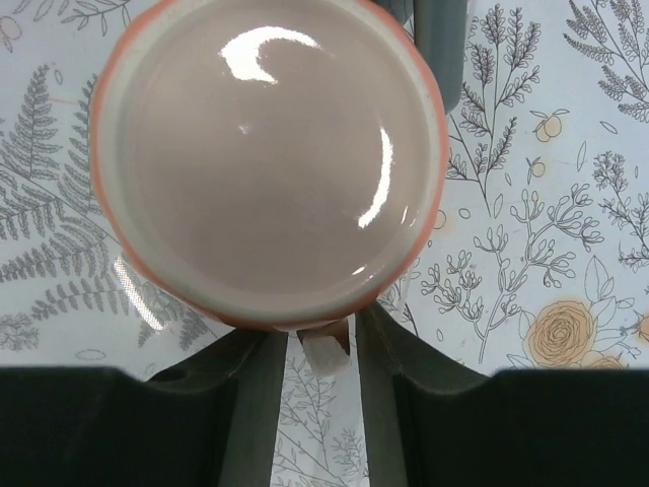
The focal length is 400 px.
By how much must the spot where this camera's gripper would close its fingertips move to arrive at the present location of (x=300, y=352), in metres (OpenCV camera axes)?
(-0.010, 0.031, 0.042)

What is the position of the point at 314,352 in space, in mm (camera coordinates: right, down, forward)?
(-3, 33, 125)

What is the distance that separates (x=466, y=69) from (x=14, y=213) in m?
0.200

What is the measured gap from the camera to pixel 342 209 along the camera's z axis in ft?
0.285

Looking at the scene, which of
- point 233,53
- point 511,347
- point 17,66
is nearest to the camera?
point 233,53

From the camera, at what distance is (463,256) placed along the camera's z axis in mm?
192

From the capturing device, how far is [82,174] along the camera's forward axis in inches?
6.35

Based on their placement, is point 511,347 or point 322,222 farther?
point 511,347

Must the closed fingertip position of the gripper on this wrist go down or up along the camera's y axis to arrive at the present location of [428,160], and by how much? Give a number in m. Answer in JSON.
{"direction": "up", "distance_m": 0.039}

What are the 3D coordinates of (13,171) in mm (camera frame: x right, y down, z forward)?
(-125, -30, 158)

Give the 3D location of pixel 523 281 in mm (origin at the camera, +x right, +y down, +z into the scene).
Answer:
(100, 17, 200)

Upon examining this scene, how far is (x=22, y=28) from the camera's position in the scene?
0.148 meters

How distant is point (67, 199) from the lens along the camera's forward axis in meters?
0.163

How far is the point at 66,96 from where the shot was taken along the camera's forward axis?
0.508ft

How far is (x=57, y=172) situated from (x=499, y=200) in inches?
7.64

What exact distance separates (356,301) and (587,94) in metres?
0.169

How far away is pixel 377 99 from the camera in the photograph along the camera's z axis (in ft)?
0.277

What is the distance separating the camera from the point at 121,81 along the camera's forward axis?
75 millimetres

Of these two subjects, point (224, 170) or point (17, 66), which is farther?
point (17, 66)

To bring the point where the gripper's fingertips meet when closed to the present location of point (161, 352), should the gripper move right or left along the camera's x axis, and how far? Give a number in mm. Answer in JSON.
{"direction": "left", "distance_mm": 73}

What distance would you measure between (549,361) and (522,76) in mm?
146

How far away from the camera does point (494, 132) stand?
0.182 meters

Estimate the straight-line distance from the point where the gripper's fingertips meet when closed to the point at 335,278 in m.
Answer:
0.061

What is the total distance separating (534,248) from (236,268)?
166 mm

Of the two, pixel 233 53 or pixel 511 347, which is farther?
pixel 511 347

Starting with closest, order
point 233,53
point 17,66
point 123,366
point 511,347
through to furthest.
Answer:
point 233,53, point 17,66, point 123,366, point 511,347

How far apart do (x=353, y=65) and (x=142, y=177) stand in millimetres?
49
